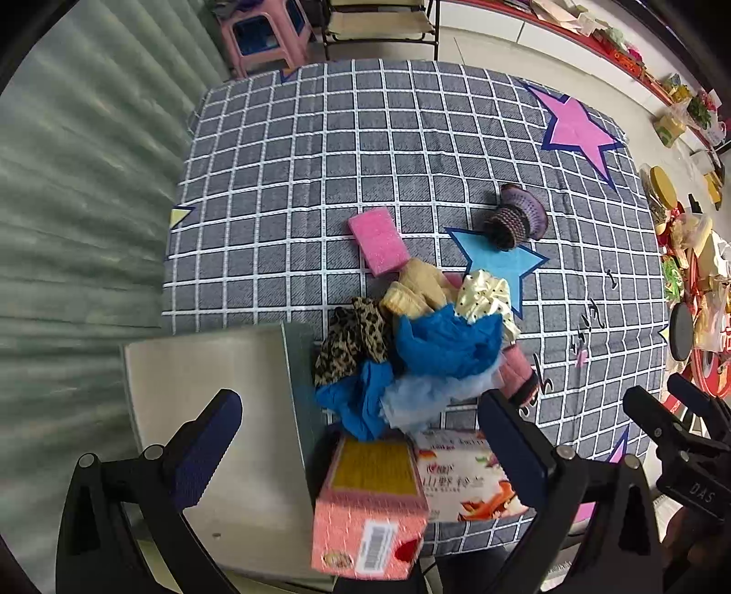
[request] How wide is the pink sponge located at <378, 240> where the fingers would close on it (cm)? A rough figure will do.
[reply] Close to 5 cm.
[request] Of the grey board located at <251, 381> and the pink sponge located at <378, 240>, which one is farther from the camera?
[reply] The pink sponge is farther.
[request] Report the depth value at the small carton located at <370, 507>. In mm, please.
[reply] Depth: 153 mm.
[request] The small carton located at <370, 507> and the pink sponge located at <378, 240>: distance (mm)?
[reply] Around 255 mm.
